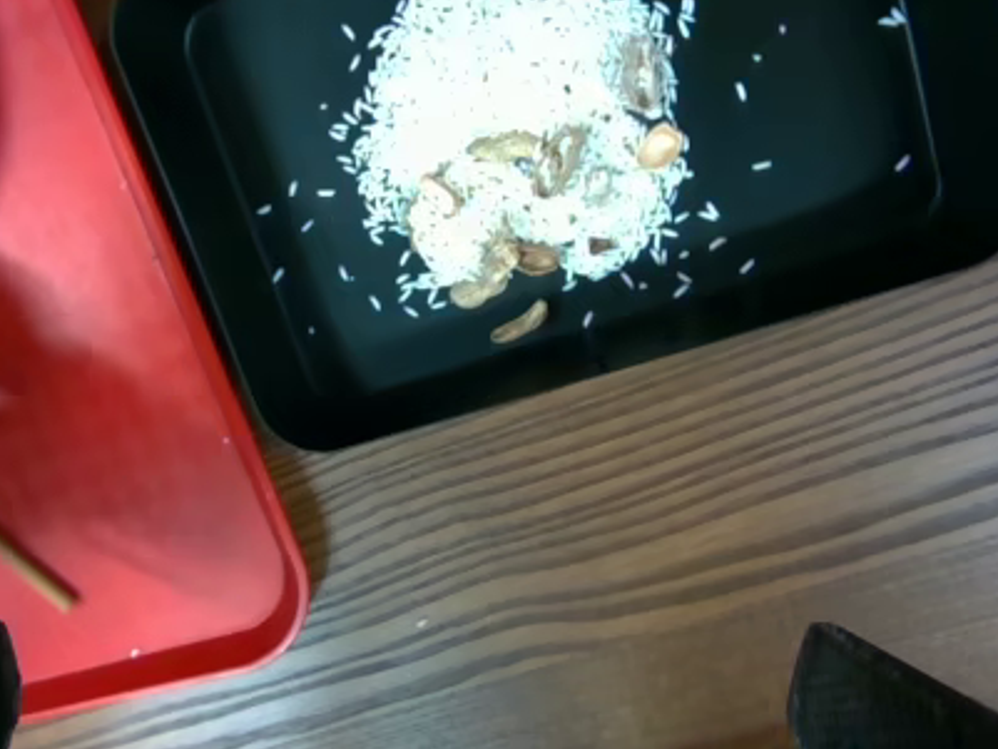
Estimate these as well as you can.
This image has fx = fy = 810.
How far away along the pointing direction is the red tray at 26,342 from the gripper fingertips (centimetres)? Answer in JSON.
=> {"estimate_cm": 25.8}
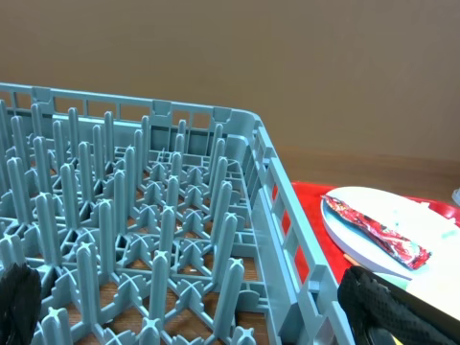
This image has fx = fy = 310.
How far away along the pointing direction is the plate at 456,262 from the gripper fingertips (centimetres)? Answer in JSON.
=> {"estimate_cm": 20.9}
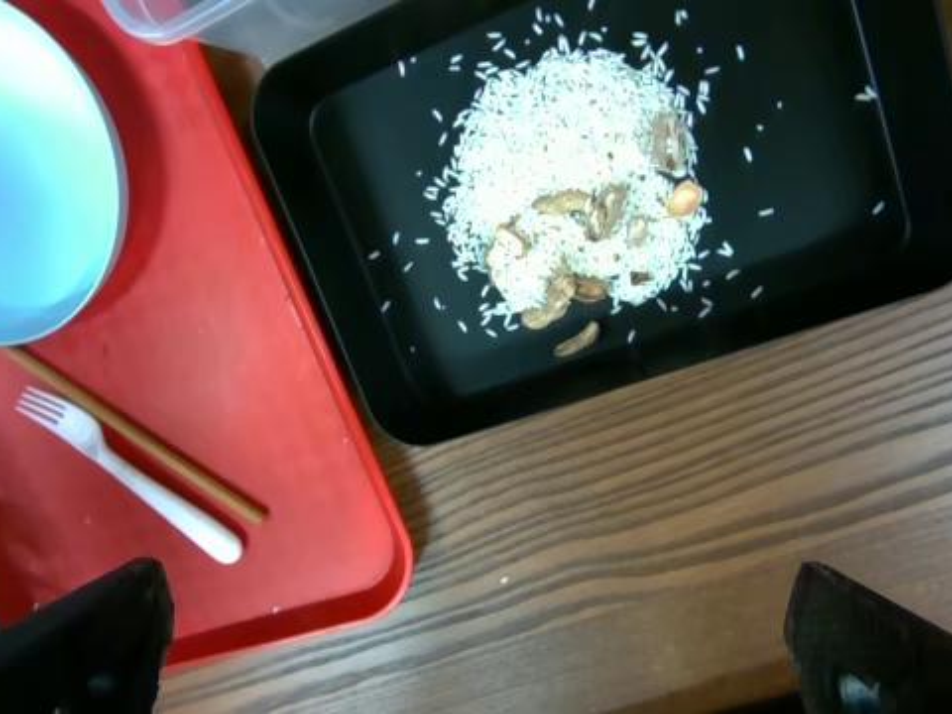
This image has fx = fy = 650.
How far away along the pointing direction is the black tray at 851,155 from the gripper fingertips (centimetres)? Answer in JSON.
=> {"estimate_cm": 22.2}
